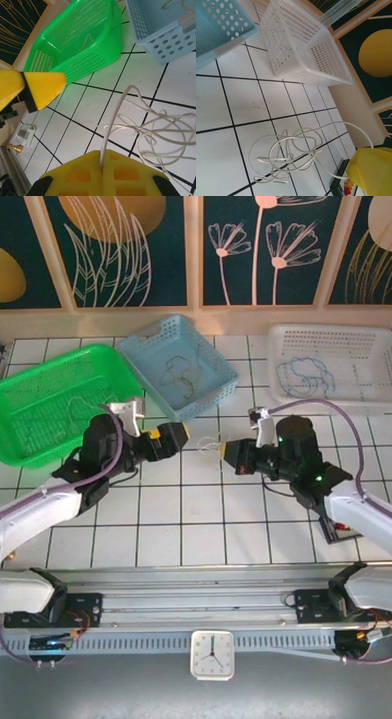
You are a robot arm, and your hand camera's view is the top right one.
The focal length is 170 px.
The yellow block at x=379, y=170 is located 2.0 in from the end effector's fingertips.
